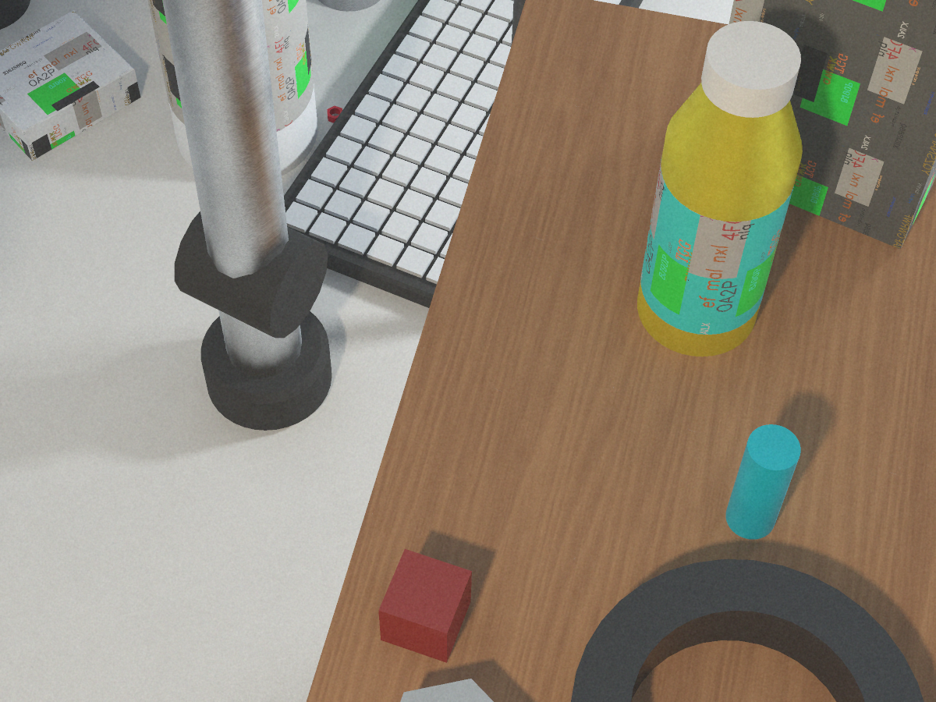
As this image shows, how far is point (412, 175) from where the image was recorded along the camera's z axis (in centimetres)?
97.5

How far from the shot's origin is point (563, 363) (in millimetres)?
617

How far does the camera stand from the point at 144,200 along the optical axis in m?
0.982

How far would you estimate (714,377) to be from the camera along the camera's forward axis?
0.615 m

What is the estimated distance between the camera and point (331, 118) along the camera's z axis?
3.330ft

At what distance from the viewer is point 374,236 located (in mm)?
950

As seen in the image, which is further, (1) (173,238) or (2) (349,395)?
(1) (173,238)

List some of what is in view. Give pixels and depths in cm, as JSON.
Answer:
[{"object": "box", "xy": [61, 84], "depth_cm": 99.6}, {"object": "cylinder", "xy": [762, 481], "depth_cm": 54.3}]

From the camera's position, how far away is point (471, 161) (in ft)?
3.216

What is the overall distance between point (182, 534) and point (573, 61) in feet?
1.093

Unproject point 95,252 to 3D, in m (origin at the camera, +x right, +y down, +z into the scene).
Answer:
(-0.220, -0.058, 0.959)

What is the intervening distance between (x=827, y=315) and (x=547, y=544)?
0.150m

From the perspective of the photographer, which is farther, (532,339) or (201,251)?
(201,251)

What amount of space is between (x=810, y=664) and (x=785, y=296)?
0.156 m

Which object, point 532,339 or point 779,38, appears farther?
point 532,339

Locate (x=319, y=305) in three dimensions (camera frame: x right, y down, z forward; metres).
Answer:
(-0.086, -0.026, 0.940)

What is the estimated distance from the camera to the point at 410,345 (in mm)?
926

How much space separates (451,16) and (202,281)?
329 millimetres
